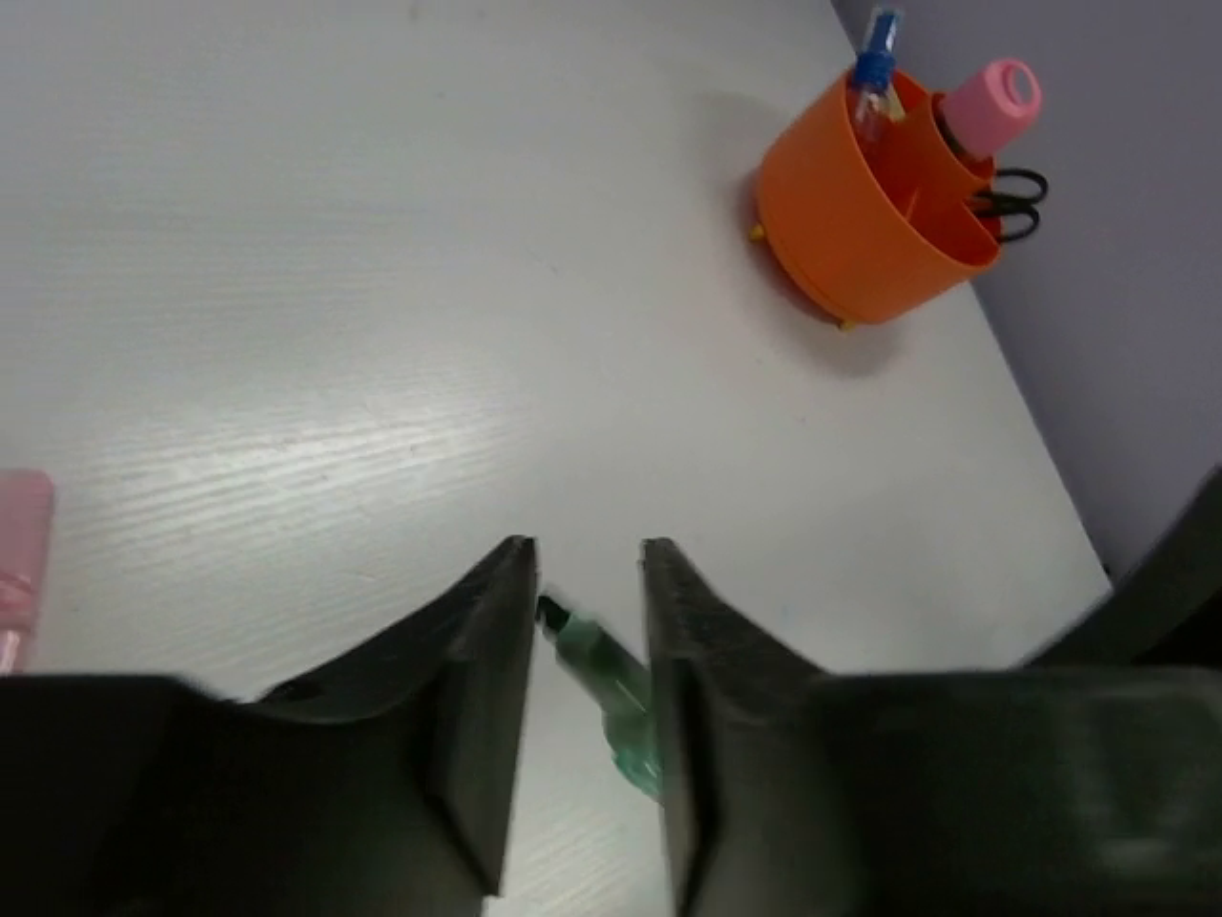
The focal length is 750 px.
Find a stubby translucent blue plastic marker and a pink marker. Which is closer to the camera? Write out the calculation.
Stubby translucent blue plastic marker: pixel (875, 58), depth ≈ 41.5 cm
Pink marker: pixel (27, 491), depth ≈ 21.5 cm
Comparison: 21.5 < 41.5
Answer: pink marker
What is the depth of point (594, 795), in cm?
29.9
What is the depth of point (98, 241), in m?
0.26
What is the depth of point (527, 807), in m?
0.28
